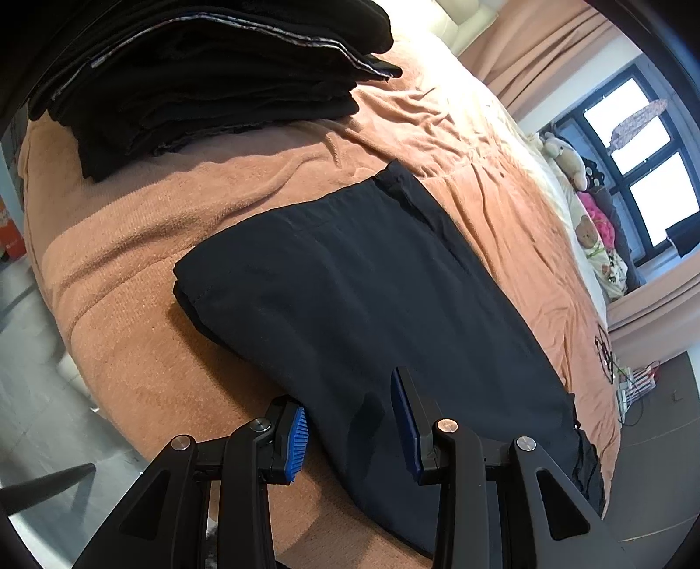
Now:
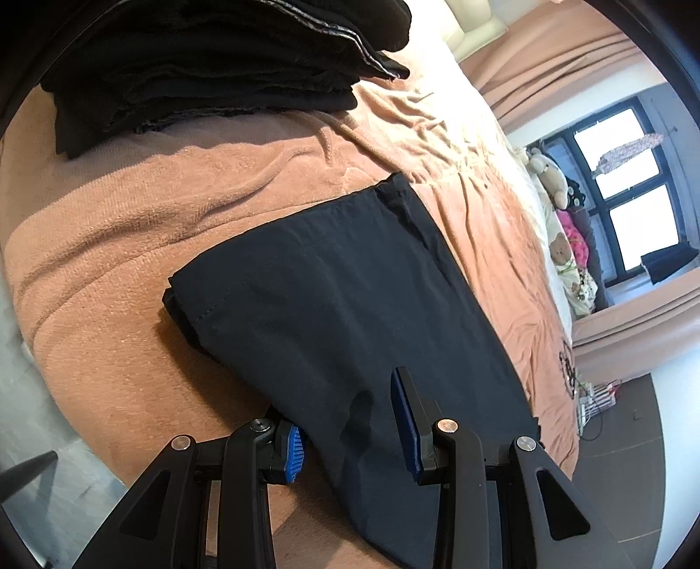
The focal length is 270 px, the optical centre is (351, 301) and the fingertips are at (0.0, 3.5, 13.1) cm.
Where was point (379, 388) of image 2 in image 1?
[387, 368]
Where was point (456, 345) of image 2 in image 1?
[478, 328]
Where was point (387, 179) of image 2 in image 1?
[385, 168]
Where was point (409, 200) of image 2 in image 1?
[409, 185]
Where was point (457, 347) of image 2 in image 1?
[480, 330]
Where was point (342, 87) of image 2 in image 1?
[342, 94]
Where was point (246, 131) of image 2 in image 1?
[255, 144]
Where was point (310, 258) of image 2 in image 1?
[307, 241]
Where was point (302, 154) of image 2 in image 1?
[311, 160]
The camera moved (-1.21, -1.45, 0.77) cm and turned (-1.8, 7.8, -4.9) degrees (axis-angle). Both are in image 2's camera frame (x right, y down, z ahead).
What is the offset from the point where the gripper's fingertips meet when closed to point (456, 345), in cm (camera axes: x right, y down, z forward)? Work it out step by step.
In image 1: (478, 328)
Lens distortion: too large to triangulate
Depth by eye ≈ 22.1 cm
Right of the camera ≈ 9.2 cm
Down from the camera ≈ 3.8 cm
From the fingertips = (right, down, depth) − fingertips = (9.2, 3.8, 22.1) − (0.0, 3.5, 13.1) = (9.2, 0.3, 9.0) cm
Between the fingers? no
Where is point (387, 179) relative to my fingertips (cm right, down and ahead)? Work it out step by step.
In image 1: (385, 168)
Lens distortion: too large to triangulate
Depth by eye ≈ 22.0 cm
Right of the camera ≈ 3.2 cm
Down from the camera ≈ -10.9 cm
From the fingertips = (right, down, depth) − fingertips = (3.2, -10.9, 22.0) − (0.0, 3.5, 13.1) = (3.2, -14.4, 8.9) cm
Between the fingers? no
